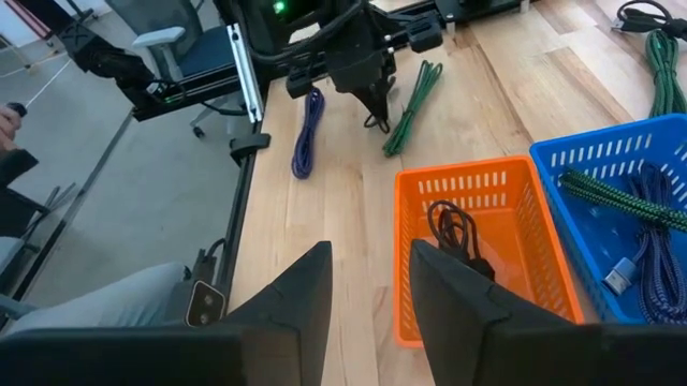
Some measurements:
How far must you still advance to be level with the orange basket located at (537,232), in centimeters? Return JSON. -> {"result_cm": 13.9}
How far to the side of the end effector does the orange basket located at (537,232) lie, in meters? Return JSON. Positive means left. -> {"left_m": -0.138}
